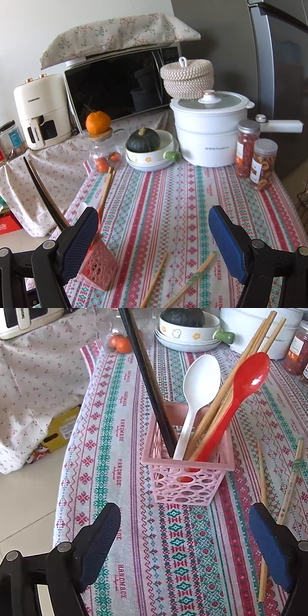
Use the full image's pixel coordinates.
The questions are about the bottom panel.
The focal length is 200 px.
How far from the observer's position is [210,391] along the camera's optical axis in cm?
18.4

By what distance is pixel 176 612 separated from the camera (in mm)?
174

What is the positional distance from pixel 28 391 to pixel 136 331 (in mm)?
552

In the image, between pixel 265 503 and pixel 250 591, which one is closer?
pixel 250 591

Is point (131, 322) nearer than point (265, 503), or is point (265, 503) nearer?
point (131, 322)

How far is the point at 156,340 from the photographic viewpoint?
46.6 centimetres

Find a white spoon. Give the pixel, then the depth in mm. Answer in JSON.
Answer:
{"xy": [200, 388], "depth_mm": 185}

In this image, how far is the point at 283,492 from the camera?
240 mm

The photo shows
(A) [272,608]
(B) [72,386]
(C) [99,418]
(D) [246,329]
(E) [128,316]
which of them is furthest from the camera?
(B) [72,386]

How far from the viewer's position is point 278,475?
10.04 inches

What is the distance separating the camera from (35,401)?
55.2 centimetres

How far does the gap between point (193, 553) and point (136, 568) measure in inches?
2.61

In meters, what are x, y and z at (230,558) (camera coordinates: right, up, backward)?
(0.085, -0.114, -0.204)

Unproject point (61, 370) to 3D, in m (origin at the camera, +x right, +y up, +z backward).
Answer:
(-0.306, 0.280, -0.543)

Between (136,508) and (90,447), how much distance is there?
12.0 cm

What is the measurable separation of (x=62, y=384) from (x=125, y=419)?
0.41 meters

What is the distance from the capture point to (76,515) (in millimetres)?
241

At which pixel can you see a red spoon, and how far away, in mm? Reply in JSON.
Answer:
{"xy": [244, 385], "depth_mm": 153}

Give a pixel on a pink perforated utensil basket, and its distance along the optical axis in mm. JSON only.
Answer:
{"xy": [188, 475], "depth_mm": 181}

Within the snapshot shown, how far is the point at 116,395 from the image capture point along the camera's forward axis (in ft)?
1.16
